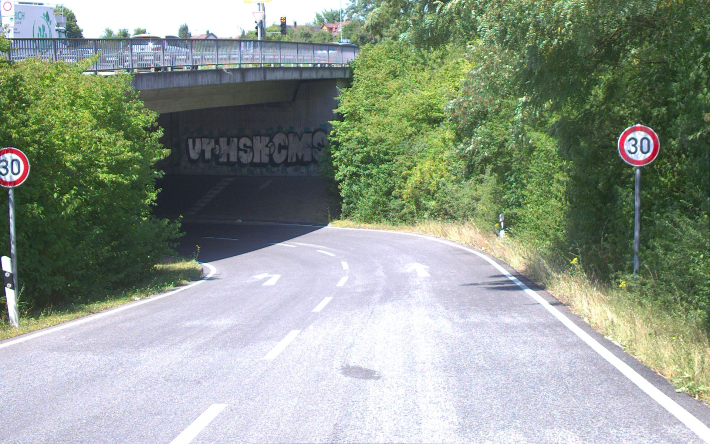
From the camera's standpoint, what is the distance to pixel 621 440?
8180 millimetres

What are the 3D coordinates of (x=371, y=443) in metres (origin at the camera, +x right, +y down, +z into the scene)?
(0.12, 1.45, 8.17)

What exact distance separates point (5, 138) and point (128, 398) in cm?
1061

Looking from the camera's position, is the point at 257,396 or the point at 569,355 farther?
the point at 569,355

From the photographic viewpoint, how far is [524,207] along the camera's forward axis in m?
33.3

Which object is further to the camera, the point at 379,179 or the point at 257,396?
the point at 379,179

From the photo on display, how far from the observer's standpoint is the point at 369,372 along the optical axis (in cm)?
1173

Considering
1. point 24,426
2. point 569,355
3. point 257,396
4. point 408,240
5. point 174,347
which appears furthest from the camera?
point 408,240

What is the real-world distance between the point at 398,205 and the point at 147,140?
20.7 metres

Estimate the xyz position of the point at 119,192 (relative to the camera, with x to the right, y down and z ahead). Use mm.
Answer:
(-4840, -505, 26263)

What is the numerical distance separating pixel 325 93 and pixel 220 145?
7.45m

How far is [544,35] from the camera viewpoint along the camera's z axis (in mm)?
18094

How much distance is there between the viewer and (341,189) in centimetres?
5562

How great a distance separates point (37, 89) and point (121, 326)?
24.3ft

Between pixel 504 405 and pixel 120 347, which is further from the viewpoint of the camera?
pixel 120 347

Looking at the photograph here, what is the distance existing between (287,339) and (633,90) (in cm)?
1050

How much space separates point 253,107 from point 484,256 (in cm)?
3232

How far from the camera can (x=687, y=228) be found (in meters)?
17.5

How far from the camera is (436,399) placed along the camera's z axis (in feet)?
32.9

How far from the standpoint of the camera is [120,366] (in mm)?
12648

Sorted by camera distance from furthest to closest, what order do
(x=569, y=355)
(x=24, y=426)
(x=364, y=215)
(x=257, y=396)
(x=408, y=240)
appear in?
(x=364, y=215) → (x=408, y=240) → (x=569, y=355) → (x=257, y=396) → (x=24, y=426)

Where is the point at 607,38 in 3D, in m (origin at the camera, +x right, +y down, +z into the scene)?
(3.62, -2.52, 18.01)

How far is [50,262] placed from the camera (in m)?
22.4
